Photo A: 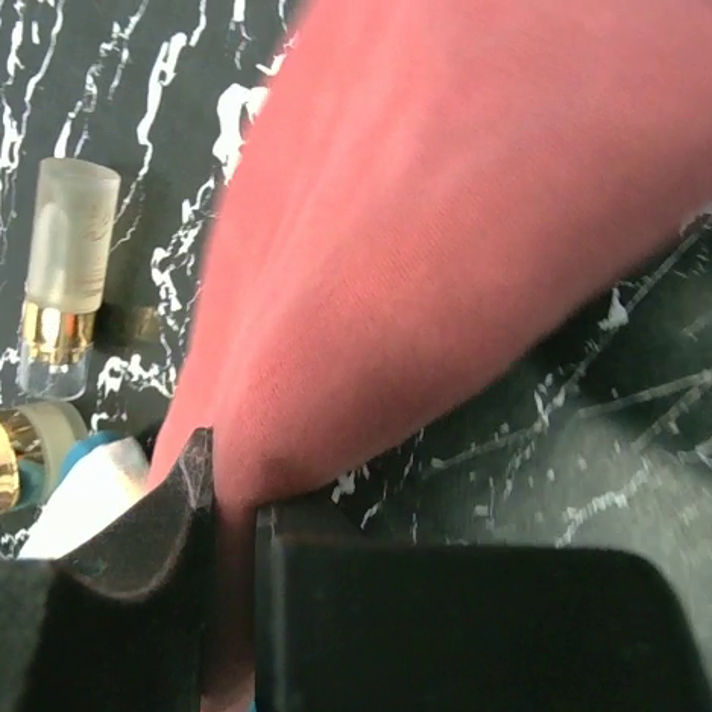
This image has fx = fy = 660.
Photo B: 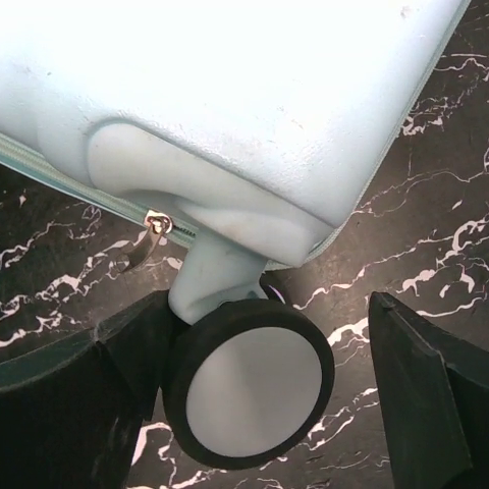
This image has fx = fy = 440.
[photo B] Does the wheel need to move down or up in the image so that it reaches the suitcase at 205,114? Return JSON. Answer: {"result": "up"}
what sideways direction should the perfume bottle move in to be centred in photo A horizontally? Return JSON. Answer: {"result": "right"}
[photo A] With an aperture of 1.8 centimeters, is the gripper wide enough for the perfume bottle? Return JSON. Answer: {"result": false}
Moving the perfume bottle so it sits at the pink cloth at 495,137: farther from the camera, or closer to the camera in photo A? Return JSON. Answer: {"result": "closer"}
